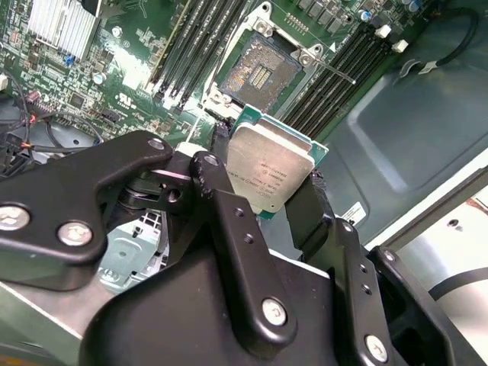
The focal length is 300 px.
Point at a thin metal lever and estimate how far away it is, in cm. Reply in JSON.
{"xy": [345, 78], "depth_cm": 27.1}
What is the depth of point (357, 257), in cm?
10.0
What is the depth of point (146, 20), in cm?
24.5
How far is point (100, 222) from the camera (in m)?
0.067
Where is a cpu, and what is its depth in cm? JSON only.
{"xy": [268, 168], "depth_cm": 14.6}
